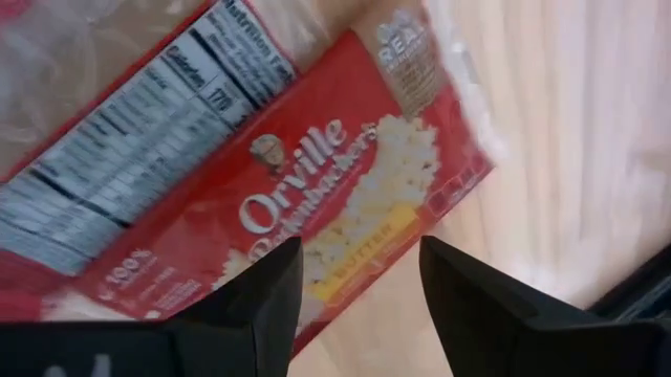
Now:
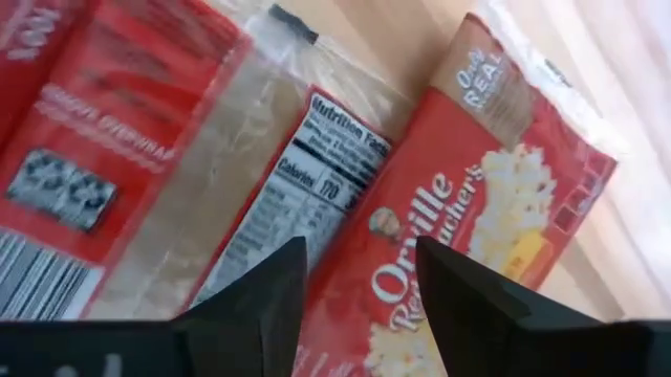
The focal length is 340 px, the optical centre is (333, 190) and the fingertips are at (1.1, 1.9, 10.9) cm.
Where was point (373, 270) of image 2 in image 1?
[245, 196]
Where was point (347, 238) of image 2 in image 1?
[226, 155]
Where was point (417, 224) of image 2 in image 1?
[302, 164]
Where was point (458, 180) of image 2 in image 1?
[352, 133]
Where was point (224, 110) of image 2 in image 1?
out of view
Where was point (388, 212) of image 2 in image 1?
[274, 141]
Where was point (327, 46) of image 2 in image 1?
out of view
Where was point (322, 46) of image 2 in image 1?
out of view
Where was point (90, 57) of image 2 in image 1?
out of view
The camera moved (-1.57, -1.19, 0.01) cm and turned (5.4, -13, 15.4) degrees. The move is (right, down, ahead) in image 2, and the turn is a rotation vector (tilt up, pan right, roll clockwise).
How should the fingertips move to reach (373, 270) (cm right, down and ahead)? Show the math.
In image 1: (245, 196)
Lens distortion: small
Without the rotation = (245, 196) rotated by (-5.4, 13, -15.4) degrees = (332, 240)
Disparity in x = 332 - 373 = -41 px
Pixels from centre = 332 - 333 = -1 px
Depth = (focal length * move right - pixels from centre * move ahead) / disparity = (340 * (-1.57) - (-1) * 0.01) / (-41) = (-533.8 - (-0.01)) / (-41) = -533.79 / (-41) = 13.0 cm
Right of the camera = (x - centre x) * depth / focal length = (373 - 333) * 13.0 / 340 = 1.5 cm
Down from the camera = (y - centre y) * depth / focal length = (270 - 190) * 13.0 / 340 = 3.1 cm
Offset = (right, down, depth) - fingertips = (1.5, 3.1, 13.0) - (1.1, 1.9, 10.9) = (0.4, 1.2, 2.1) cm
Between the fingers? no
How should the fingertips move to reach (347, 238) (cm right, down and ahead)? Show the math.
In image 1: (226, 155)
Lens distortion: small
Without the rotation = (226, 155) rotated by (-5.4, 13, -15.4) degrees = (305, 206)
Disparity in x = 305 - 347 = -42 px
Pixels from centre = 305 - 333 = -28 px
Depth = (focal length * move right - pixels from centre * move ahead) / disparity = (340 * (-1.57) - (-28) * 0.01) / (-42) = (-533.8 - (-0.28)) / (-42) = -533.52 / (-42) = 12.7 cm
Right of the camera = (x - centre x) * depth / focal length = (347 - 333) * 12.7 / 340 = 0.5 cm
Down from the camera = (y - centre y) * depth / focal length = (238 - 190) * 12.7 / 340 = 1.8 cm
Offset = (right, down, depth) - fingertips = (0.5, 1.8, 12.7) - (1.1, 1.9, 10.9) = (-0.6, -0.1, 1.8) cm
Between the fingers? no
